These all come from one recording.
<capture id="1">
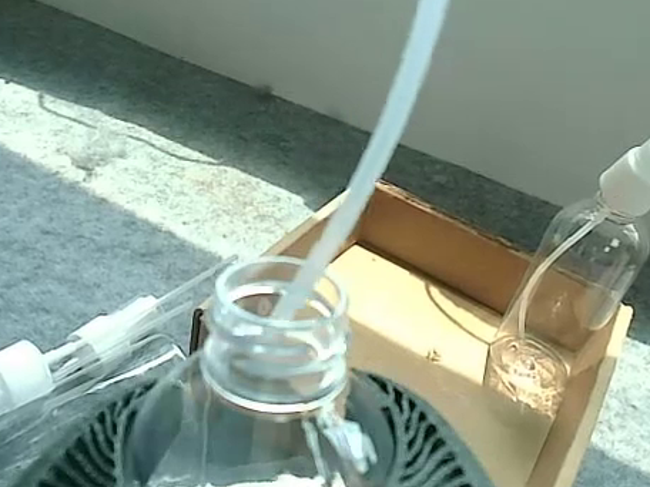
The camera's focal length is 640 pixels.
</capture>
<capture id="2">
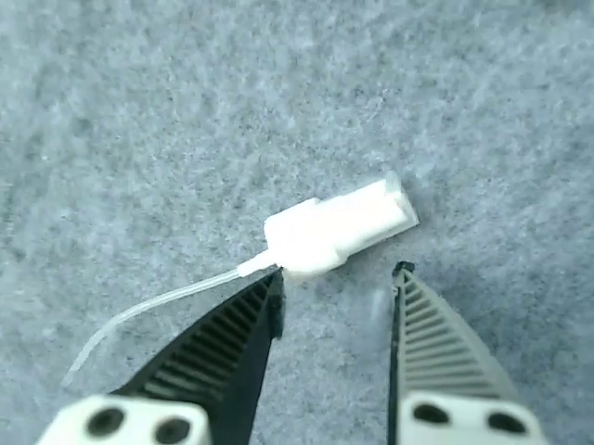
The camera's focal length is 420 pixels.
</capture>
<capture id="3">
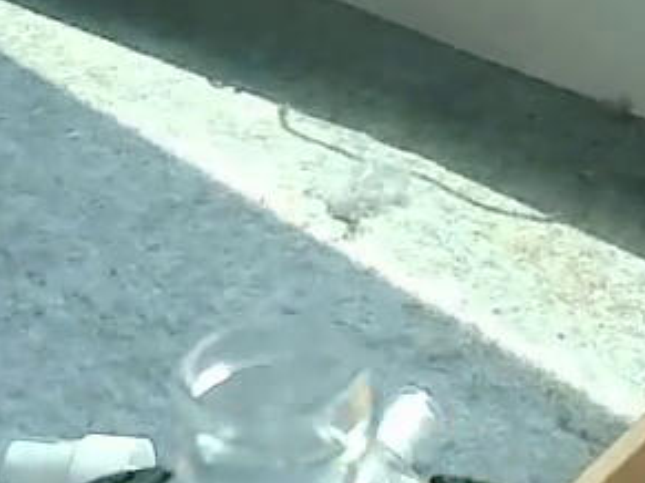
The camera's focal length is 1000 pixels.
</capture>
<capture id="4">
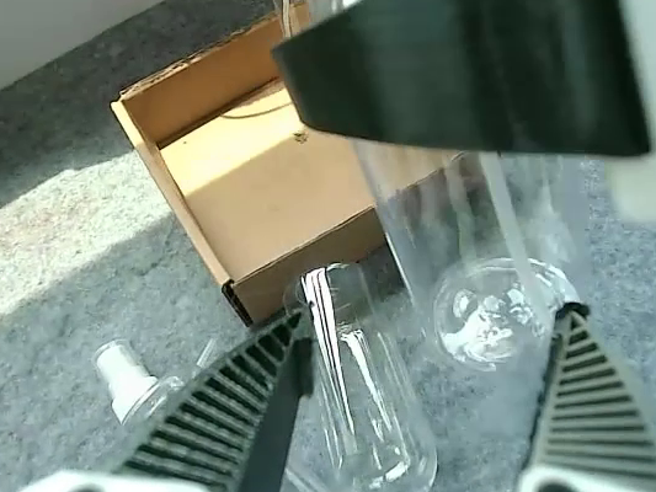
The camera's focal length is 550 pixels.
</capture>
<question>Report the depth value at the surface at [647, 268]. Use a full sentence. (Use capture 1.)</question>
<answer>By my estimate, the surface at [647, 268] is 42.5cm from the camera.</answer>
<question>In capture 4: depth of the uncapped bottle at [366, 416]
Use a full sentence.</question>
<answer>Relative to the camera, the uncapped bottle at [366, 416] sits at a depth of 23.6cm.</answer>
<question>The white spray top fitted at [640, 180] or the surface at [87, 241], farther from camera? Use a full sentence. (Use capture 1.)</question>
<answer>Comparing the white spray top fitted at [640, 180] with the surface at [87, 241], the object at greater depth is the surface at [87, 241].</answer>
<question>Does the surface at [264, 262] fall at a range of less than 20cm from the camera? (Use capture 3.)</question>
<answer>no</answer>
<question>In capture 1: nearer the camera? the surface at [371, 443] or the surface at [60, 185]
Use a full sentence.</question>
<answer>Of the surface at [371, 443] and the surface at [60, 185], the shallower in depth is the surface at [371, 443].</answer>
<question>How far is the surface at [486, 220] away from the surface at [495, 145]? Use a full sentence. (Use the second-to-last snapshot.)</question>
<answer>distance from the surface at [486, 220] to the surface at [495, 145] is roughly 6.5cm</answer>
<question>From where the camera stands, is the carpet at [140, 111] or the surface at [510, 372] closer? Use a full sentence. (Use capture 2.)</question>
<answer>Measured from the camera, the closer of the carpet at [140, 111] and the surface at [510, 372] is the carpet at [140, 111].</answer>
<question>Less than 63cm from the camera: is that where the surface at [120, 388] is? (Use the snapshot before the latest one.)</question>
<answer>yes</answer>
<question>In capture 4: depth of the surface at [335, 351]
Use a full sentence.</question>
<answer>Seen from the camera, the surface at [335, 351] lies at a depth of 25.3cm.</answer>
